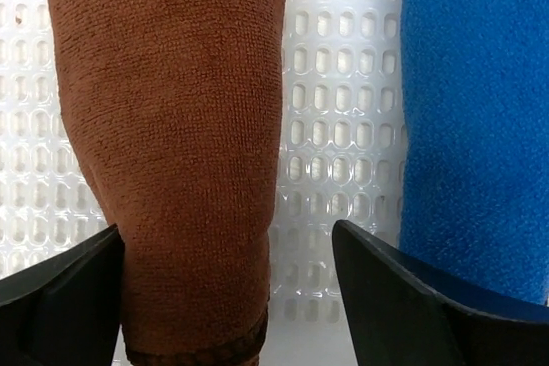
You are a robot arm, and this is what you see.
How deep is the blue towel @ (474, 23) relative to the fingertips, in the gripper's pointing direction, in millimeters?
About 39 millimeters
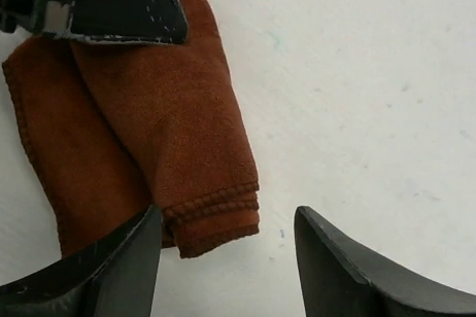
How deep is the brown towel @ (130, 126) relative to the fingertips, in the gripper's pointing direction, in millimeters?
About 51 millimeters
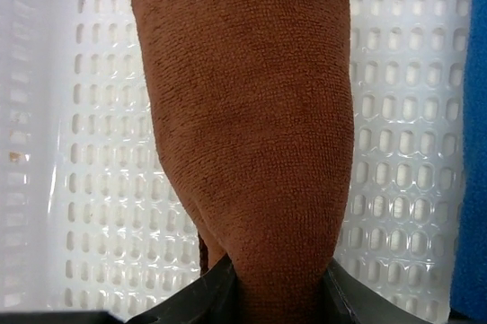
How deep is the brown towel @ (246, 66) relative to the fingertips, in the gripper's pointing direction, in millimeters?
About 20 millimeters
